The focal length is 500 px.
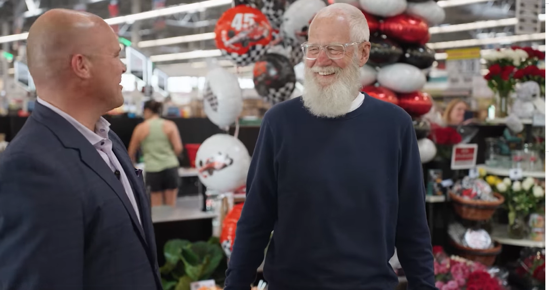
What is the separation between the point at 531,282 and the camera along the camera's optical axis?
3.93 metres

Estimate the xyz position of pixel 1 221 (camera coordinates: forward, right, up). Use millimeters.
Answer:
(1022, -563, -158)

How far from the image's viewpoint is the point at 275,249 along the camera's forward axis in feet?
5.38

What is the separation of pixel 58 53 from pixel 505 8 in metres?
13.5

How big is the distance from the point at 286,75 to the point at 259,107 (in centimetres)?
1207

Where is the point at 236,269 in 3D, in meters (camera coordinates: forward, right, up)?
(1.68, -0.13, -0.42)

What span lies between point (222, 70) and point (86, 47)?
2.23 metres

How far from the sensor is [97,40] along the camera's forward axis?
119 centimetres

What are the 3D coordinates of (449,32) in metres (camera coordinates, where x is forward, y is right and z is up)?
(15.85, 5.59, 3.60)

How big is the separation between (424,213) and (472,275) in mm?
1973

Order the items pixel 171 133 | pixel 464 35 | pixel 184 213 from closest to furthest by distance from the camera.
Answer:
1. pixel 184 213
2. pixel 171 133
3. pixel 464 35

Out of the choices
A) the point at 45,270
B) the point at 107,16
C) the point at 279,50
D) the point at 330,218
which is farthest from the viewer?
the point at 107,16

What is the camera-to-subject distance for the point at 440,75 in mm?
13742

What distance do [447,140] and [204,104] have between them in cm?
190

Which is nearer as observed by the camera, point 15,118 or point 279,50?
point 279,50

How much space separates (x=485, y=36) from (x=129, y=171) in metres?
17.4

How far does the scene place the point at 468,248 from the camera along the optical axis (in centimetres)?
390

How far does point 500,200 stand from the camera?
12.6 ft

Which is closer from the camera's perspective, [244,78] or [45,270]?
[45,270]

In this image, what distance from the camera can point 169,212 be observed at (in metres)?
4.37

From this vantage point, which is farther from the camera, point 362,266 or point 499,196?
point 499,196

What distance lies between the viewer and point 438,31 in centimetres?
1530

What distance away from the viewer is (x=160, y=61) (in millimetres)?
24031
